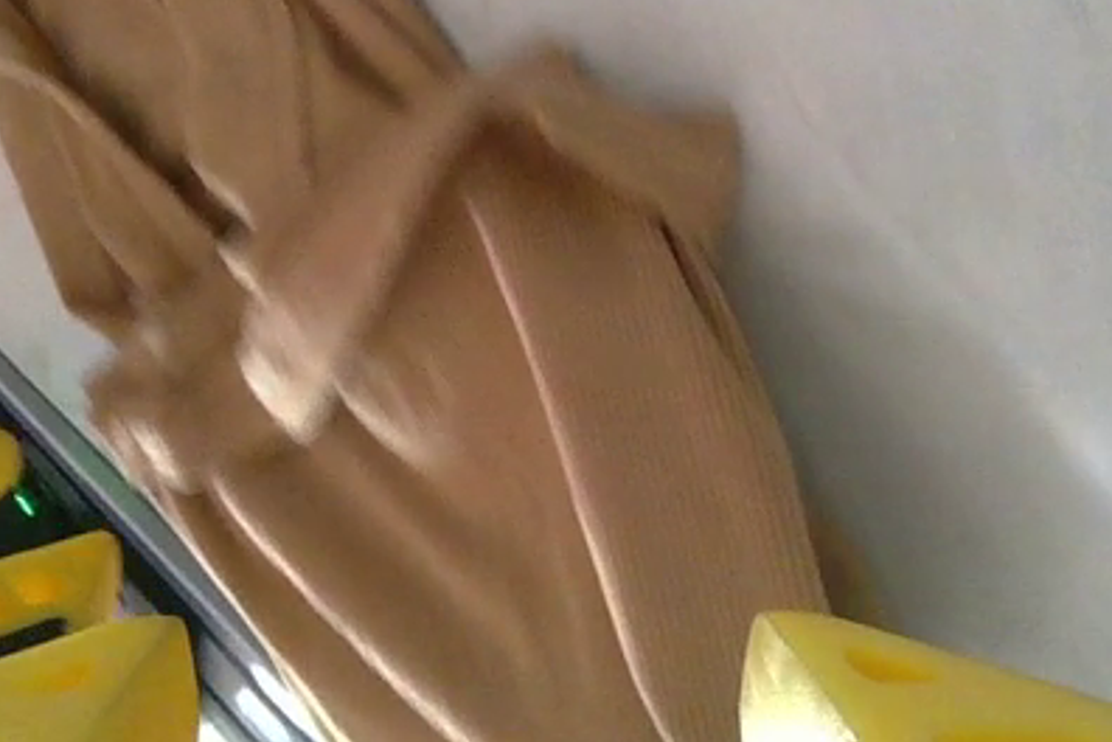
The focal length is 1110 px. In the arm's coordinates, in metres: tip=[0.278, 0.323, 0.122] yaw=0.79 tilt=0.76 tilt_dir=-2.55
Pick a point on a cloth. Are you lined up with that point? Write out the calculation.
Cloth: at (433, 386)
Where the gripper would land if lowered straight down: (958, 312)
Gap right in the image: about -0.088 m
Gap up in the image: about -0.031 m
Image right, in the arm's axes = (cos(yaw), sin(yaw)) = (cos(0.79), sin(0.79)) = (0.704, 0.710)
Image up, in the arm's axes = (-sin(yaw), cos(yaw)) = (-0.710, 0.704)
Move = gap right * image right + gap up * image up = -0.088 * (0.704, 0.710) + (-0.031) * (-0.710, 0.704) = (-0.040, -0.084) m
Target = tip + move = (0.278, 0.323) + (-0.040, -0.084) = (0.238, 0.239) m
Length of the move = sqrt((-0.040)^2 + (-0.084)^2) = 0.093 m
Lined up (within 0.02 m)? 0.093 >= 0.02, so no
